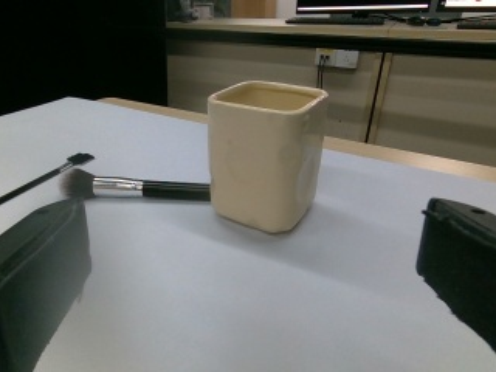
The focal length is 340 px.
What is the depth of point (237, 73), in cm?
163.5
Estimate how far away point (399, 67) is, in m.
1.309
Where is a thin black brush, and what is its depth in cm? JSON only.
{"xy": [22, 188], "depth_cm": 36.5}
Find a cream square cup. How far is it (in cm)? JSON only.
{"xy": [267, 155], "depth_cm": 24.9}
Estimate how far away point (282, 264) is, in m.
0.256
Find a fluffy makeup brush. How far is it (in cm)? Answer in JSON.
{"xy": [127, 186], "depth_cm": 33.6}
